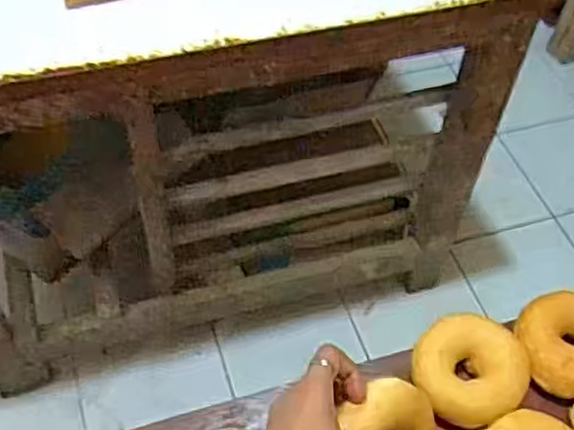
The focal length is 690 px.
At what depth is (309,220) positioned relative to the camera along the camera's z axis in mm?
1444

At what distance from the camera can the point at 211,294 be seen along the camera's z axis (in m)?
1.427

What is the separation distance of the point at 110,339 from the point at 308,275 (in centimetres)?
43.9

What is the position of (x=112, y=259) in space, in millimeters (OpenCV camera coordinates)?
(-341, 86, 1350)

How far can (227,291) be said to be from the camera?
4.740 feet

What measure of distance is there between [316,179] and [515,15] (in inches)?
18.94

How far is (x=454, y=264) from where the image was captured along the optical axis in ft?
5.145

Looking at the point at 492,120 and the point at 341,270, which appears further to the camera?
the point at 341,270

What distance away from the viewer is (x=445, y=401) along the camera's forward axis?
573 millimetres

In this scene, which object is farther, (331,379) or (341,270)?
(341,270)

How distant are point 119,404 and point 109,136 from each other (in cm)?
58.9

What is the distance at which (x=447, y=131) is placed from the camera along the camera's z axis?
51.08 inches

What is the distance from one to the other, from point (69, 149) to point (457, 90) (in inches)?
27.46

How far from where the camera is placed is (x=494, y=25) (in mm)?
1112

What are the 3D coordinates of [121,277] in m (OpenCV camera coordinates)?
(-0.328, 0.124, 1.367)

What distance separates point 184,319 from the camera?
1425 millimetres

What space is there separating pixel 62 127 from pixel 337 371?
840 millimetres

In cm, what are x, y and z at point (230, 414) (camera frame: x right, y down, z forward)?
(-4.8, 17.0, 58.7)

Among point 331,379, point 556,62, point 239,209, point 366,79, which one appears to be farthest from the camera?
point 556,62

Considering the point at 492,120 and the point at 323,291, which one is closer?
the point at 492,120

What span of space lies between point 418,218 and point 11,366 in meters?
0.898

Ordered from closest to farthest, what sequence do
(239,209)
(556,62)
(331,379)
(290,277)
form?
(331,379) < (239,209) < (290,277) < (556,62)

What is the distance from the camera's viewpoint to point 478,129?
4.151 feet
